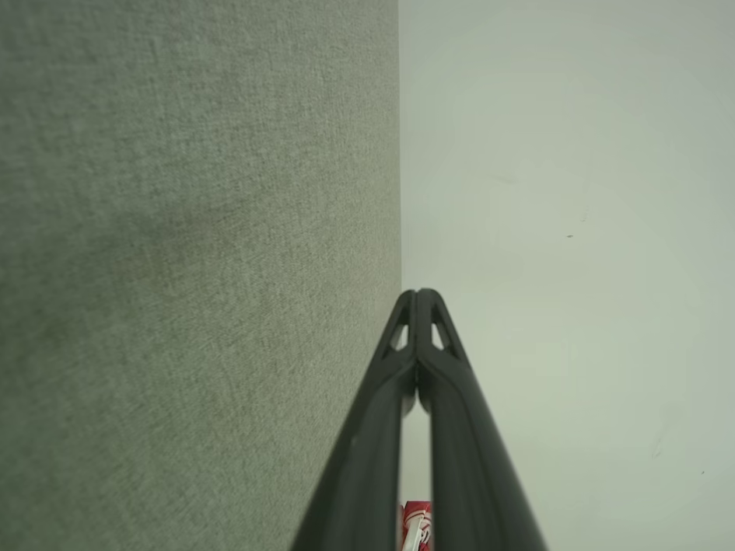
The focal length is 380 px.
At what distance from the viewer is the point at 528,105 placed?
355 mm

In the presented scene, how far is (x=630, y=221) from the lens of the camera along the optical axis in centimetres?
35.8

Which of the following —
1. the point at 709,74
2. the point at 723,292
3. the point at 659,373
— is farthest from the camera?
the point at 659,373

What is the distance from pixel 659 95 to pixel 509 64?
148 millimetres

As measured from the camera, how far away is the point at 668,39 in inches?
12.74

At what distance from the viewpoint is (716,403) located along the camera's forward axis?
1.229ft

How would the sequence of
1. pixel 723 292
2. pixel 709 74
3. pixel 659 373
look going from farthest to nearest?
pixel 659 373
pixel 723 292
pixel 709 74

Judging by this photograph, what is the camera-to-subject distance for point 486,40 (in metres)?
0.359

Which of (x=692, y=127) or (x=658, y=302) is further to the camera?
(x=658, y=302)

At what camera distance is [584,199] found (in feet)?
1.204

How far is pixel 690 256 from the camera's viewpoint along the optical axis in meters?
0.343

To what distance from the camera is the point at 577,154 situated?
0.360 metres

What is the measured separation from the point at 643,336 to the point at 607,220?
0.138 m

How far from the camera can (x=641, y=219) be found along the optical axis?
13.98 inches

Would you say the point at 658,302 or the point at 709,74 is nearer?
the point at 709,74

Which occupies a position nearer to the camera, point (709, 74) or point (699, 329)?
point (709, 74)

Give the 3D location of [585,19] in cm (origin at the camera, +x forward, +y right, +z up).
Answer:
(32.9, 20.1, 24.0)

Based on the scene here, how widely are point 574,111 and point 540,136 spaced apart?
0.039 metres

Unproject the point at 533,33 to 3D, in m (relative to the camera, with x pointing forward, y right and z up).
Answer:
(0.341, 0.155, 0.229)

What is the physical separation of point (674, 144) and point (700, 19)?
4.50 inches

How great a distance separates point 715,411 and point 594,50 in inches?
16.51

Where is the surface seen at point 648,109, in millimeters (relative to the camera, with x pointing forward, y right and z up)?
(337, 273, 163)

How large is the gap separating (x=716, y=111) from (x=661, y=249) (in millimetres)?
138
